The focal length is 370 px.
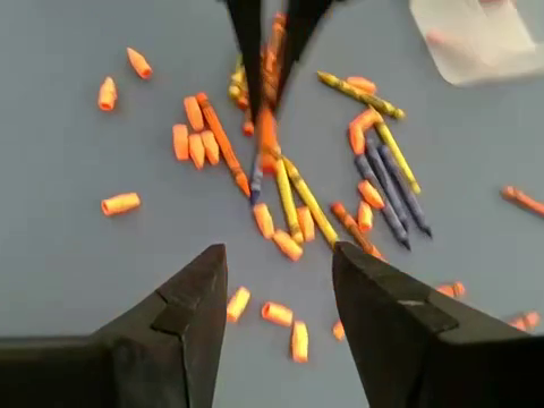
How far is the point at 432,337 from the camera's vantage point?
6.2 centimetres

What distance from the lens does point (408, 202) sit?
33.7 cm

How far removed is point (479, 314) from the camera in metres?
0.069

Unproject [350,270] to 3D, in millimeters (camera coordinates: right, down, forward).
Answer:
(19, 16, 92)

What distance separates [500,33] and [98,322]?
0.527m

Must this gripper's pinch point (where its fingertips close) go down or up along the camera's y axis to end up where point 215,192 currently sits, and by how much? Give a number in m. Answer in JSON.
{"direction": "up", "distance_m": 0.027}

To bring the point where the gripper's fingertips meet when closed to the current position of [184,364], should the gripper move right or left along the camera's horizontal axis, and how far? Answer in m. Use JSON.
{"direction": "left", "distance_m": 0.017}

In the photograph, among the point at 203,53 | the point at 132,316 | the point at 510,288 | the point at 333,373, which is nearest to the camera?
the point at 132,316

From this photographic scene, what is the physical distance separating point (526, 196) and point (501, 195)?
0.084 feet

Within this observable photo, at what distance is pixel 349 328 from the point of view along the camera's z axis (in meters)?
0.095

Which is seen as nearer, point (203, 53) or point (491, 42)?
point (203, 53)

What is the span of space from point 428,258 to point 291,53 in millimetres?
229

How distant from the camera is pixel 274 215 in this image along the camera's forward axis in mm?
293

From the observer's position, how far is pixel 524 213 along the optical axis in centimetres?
38.7

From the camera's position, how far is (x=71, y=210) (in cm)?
24.2

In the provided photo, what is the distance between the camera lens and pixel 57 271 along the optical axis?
0.229 metres

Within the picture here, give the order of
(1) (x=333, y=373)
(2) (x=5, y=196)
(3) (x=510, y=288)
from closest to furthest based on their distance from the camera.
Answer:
1. (2) (x=5, y=196)
2. (1) (x=333, y=373)
3. (3) (x=510, y=288)

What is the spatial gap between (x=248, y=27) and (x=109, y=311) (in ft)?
0.628

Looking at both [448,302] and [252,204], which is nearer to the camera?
[448,302]

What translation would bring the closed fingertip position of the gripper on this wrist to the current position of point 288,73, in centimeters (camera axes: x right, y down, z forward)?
(0.6, -8.6, 8.3)

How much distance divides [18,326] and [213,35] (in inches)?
10.57

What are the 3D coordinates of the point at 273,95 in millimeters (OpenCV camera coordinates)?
(1, -60, 203)

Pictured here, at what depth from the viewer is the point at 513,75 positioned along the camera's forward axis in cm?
44.3

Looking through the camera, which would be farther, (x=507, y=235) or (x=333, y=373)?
(x=507, y=235)

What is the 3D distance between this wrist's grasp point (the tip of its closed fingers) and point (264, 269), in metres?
0.171

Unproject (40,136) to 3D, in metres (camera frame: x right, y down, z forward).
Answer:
(-0.164, -0.048, 0.247)

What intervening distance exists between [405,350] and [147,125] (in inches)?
10.01
